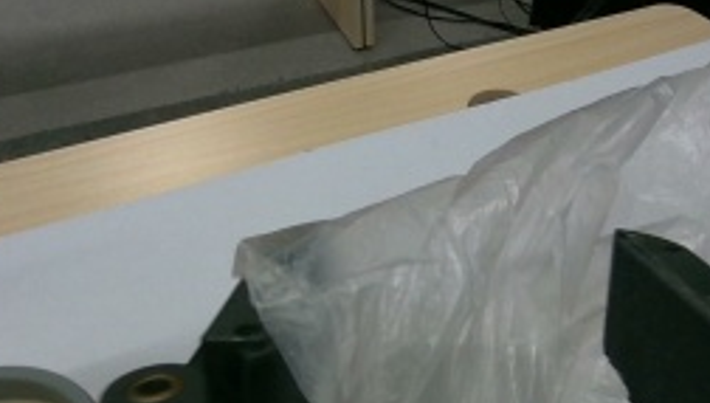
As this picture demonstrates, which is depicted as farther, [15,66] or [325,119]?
[15,66]

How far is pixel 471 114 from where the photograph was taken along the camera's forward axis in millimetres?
414

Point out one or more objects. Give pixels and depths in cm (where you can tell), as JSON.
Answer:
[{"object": "plastic bag", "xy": [500, 362]}, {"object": "desk", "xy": [102, 263], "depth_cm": 33.0}]

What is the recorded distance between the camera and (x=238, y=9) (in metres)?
2.103

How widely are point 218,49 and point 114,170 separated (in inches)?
62.10

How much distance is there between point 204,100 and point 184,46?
1.006 feet

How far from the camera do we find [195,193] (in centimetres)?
36.7

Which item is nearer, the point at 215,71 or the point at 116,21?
the point at 215,71

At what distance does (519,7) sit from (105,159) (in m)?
1.646

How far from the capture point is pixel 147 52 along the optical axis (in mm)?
1913

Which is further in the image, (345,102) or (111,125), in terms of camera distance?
(111,125)

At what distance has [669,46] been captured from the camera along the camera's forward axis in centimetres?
51.2

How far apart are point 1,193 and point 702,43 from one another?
521mm

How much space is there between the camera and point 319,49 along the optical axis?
1.897 m

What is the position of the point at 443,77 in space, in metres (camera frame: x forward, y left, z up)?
(0.486, -0.071, 0.098)

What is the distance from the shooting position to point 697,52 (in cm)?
46.6

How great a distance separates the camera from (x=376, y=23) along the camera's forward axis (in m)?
1.941

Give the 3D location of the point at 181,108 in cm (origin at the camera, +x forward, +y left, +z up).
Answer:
(169.6, 45.3, 24.4)
